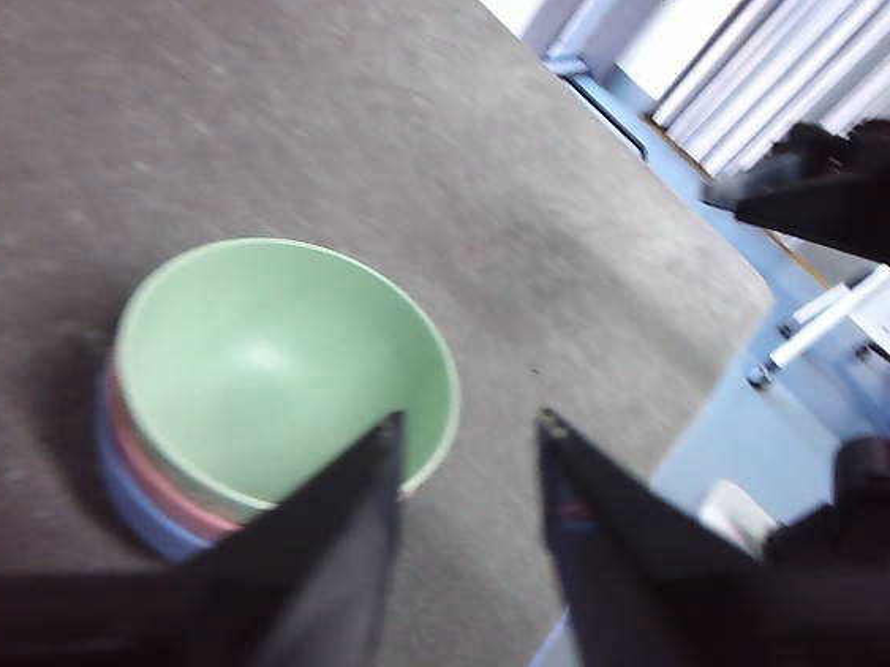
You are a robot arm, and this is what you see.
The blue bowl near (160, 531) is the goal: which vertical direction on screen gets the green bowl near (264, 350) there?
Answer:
down
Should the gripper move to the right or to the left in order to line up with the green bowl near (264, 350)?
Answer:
left
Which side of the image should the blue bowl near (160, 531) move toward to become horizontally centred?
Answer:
right
